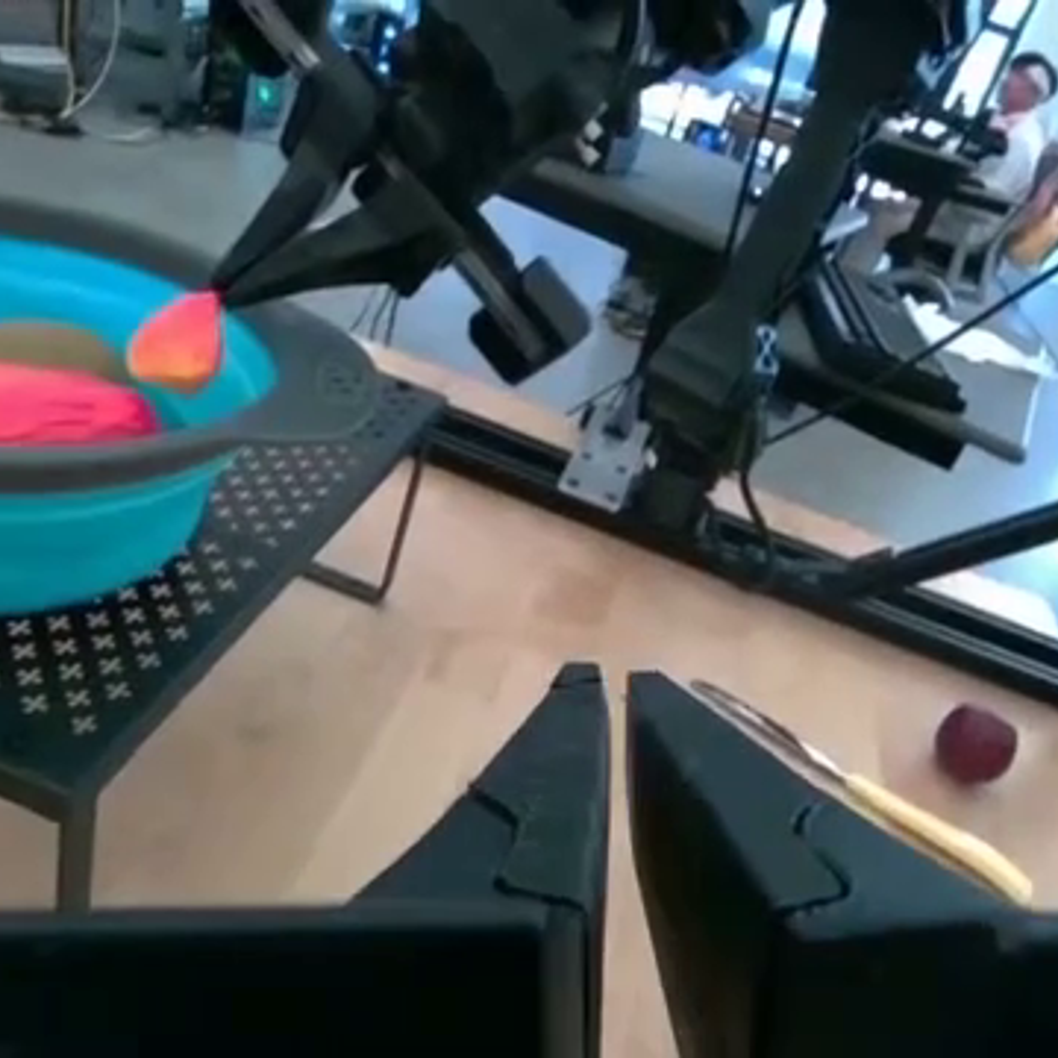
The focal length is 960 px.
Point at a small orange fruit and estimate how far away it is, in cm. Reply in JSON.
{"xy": [177, 330], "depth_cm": 32.5}
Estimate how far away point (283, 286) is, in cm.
32.2
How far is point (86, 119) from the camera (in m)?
4.125
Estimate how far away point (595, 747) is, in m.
0.084
